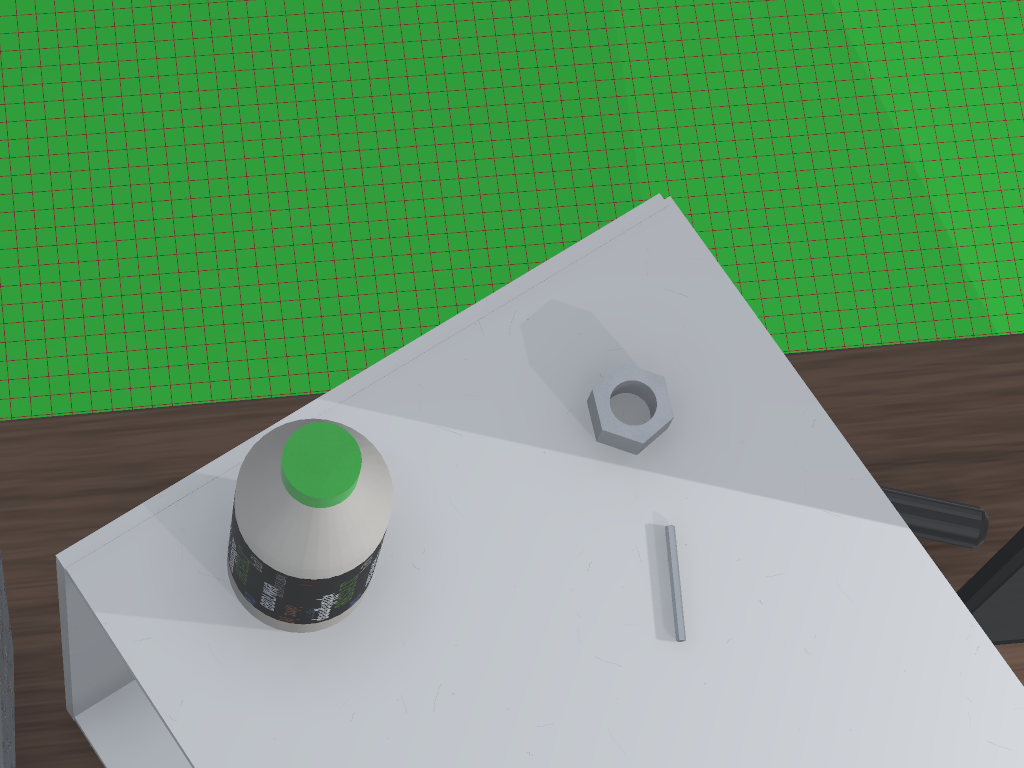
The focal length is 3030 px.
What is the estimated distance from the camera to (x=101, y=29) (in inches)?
101.43

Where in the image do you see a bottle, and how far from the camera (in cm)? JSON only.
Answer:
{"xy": [308, 524], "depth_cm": 115.2}

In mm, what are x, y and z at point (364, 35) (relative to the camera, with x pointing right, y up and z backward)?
(-127, 300, -2605)

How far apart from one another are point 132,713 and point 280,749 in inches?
11.82

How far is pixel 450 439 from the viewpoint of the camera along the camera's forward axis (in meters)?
1.297

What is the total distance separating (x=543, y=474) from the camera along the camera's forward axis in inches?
51.05

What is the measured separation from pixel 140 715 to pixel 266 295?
3.340 feet

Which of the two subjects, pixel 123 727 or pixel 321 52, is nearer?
pixel 123 727

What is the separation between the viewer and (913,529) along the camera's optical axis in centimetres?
160.3

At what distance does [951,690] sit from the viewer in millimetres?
1288

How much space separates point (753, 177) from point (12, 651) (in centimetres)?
122.2

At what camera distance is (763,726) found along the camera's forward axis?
4.176ft

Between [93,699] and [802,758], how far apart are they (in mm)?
412

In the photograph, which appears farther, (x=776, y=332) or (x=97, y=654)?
(x=776, y=332)

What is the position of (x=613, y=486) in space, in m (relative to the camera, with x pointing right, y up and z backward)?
(0.044, -0.044, -1.299)

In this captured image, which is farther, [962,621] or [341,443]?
[962,621]

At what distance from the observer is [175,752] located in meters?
1.525

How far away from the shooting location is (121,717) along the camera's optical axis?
5.009 feet
